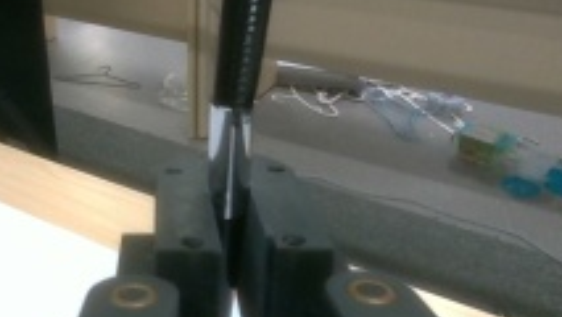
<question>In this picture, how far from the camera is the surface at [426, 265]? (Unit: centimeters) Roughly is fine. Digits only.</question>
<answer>147</answer>
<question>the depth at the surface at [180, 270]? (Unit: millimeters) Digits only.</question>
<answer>78</answer>
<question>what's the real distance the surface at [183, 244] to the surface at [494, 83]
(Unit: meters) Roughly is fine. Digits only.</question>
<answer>1.52</answer>
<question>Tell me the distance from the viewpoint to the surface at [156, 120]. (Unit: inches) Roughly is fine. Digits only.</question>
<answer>77</answer>
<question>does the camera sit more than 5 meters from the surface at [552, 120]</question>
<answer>No</answer>
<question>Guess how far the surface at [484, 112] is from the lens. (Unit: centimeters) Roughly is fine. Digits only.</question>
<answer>218</answer>
